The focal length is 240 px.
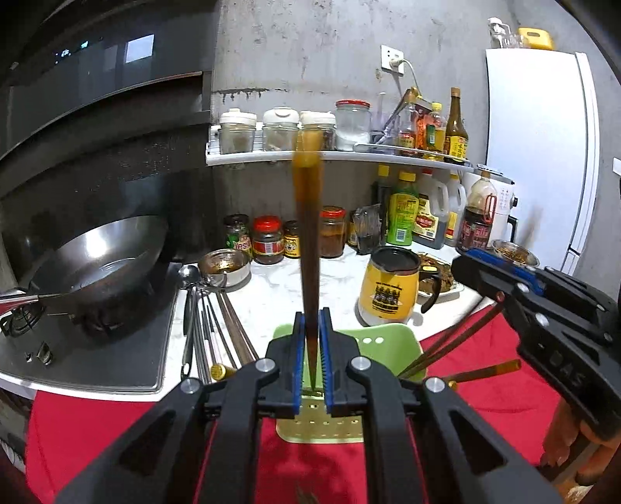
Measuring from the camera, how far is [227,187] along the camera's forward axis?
570 millimetres

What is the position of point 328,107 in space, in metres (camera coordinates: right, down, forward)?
(0.050, -0.415, 0.551)

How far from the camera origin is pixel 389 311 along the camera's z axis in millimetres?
372

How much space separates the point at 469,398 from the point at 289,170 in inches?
25.07

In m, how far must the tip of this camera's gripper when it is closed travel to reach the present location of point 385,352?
0.159

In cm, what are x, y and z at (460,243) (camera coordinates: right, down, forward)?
(51.6, -6.2, 70.1)

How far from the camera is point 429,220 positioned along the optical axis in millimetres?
709

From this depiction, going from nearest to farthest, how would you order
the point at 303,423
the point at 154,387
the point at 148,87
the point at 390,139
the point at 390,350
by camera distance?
the point at 303,423 → the point at 390,350 → the point at 154,387 → the point at 148,87 → the point at 390,139

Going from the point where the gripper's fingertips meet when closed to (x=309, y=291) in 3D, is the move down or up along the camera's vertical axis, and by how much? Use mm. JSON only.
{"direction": "up", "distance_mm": 24}

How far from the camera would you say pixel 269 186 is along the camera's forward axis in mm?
606

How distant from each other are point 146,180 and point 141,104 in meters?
0.202

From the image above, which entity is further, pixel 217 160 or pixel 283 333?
pixel 217 160

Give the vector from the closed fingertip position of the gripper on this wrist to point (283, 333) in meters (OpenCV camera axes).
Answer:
(-0.027, 0.039, 0.105)

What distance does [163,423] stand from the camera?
0.047 meters

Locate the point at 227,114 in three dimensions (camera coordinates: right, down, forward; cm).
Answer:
(-17.0, -30.1, 40.3)

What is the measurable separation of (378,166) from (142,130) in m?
0.646

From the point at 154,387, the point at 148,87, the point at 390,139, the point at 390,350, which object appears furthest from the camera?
the point at 390,139

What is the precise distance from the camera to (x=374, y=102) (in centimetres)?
48.6

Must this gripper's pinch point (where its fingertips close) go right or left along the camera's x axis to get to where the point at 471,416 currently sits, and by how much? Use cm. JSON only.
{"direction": "right", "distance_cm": 4.8}

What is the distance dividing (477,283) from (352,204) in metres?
0.620

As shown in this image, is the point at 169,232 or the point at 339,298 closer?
the point at 339,298

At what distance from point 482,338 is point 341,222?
17.75 inches

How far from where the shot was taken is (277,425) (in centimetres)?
23.9

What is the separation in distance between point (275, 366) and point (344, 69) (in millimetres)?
722

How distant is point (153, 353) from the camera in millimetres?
320

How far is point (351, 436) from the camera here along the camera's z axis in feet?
0.725

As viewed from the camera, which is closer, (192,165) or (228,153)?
(228,153)
